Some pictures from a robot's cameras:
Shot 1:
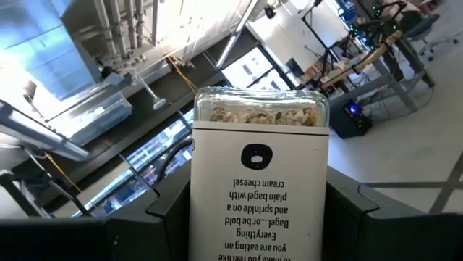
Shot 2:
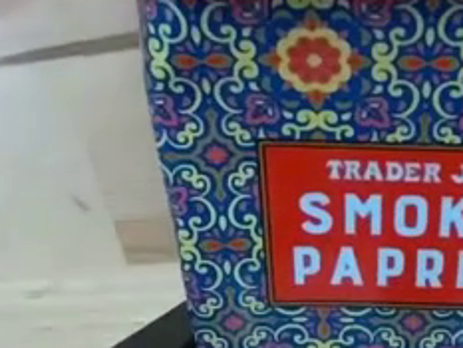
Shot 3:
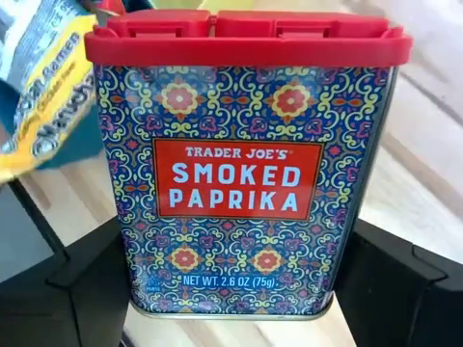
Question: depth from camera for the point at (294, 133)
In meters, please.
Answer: Approx. 0.07 metres.

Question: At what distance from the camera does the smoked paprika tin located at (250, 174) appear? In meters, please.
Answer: Approx. 0.07 metres.

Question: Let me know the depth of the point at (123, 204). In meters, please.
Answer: Approx. 0.07 metres.

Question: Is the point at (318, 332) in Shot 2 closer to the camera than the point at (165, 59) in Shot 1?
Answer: Yep.

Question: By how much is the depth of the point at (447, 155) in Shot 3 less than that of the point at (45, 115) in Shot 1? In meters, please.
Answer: 2.94 metres.

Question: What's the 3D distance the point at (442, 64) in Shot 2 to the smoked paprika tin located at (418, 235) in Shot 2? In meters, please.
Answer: Approx. 0.02 metres.

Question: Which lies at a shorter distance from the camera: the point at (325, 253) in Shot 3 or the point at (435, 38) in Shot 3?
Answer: The point at (325, 253) in Shot 3.

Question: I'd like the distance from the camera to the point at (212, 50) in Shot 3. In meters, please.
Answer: Approx. 0.06 metres.

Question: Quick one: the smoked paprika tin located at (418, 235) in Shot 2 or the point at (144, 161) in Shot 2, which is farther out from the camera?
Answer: The point at (144, 161) in Shot 2.

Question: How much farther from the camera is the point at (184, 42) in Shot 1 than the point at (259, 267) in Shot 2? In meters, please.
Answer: 4.36 metres.

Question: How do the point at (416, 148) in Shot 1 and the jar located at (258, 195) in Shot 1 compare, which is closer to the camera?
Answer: The jar located at (258, 195) in Shot 1.

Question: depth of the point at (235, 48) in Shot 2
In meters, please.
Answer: Approx. 0.06 metres.

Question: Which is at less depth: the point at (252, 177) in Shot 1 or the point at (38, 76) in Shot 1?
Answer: The point at (252, 177) in Shot 1.

